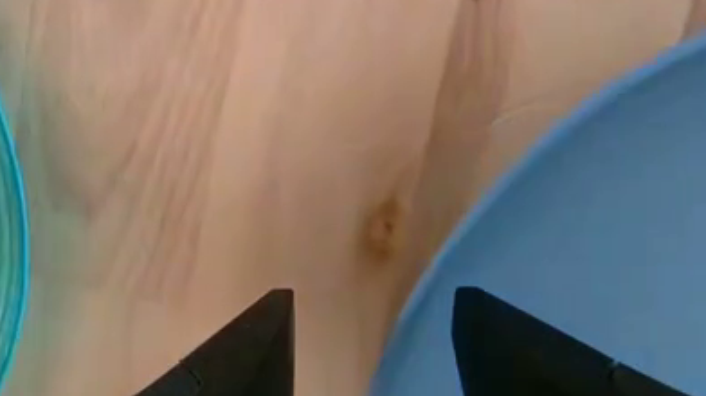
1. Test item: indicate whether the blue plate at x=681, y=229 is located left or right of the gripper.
right
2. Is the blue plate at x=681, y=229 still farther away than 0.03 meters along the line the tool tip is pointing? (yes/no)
no
